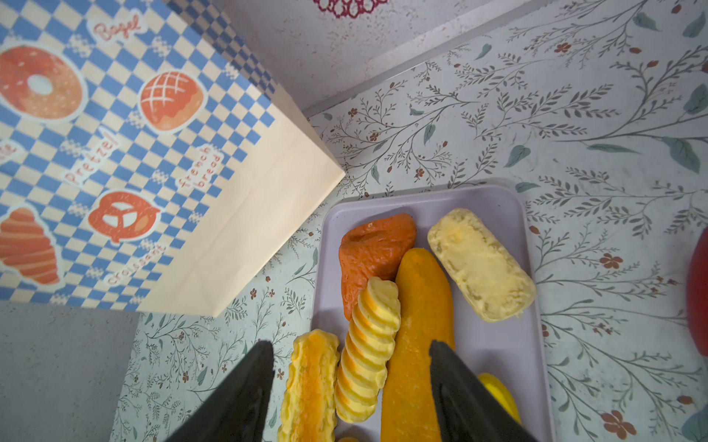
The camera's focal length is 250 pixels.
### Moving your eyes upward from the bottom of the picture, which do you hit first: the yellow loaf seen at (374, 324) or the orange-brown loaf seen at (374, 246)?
The yellow loaf.

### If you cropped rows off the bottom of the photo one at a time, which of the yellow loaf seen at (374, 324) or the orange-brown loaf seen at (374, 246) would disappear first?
The yellow loaf.

